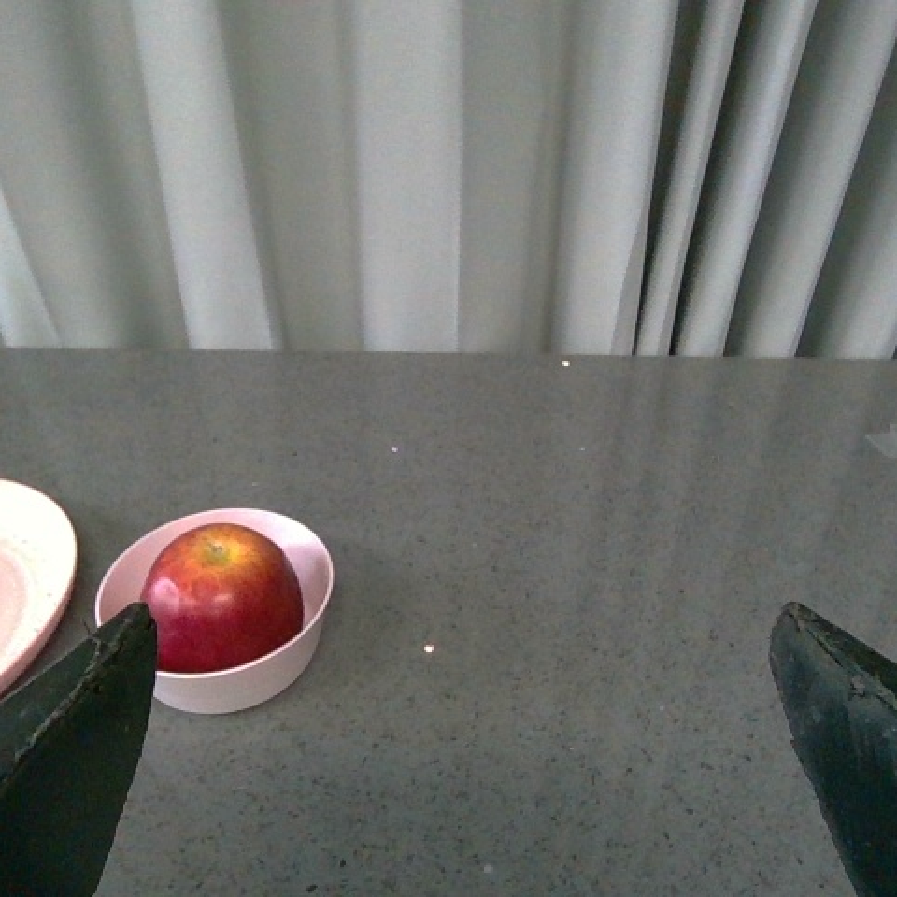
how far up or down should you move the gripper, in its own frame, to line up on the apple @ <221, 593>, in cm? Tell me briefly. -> Move 16.1 cm down.
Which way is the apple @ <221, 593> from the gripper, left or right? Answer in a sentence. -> Compared with the jaws, the apple @ <221, 593> is off to the left.
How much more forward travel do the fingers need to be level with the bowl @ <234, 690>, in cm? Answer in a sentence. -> Depth-wise, along the approach, the bowl @ <234, 690> lies in front of the fingers by 17.8 cm.
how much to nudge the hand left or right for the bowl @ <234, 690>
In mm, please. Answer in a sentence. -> Relative to the jaws, the side-to-side position of the bowl @ <234, 690> is 90 mm left.
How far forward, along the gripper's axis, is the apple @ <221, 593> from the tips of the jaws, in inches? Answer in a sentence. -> The forward offset of the apple @ <221, 593> from the gripper's fingertips along the approach axis is 7.7 in.
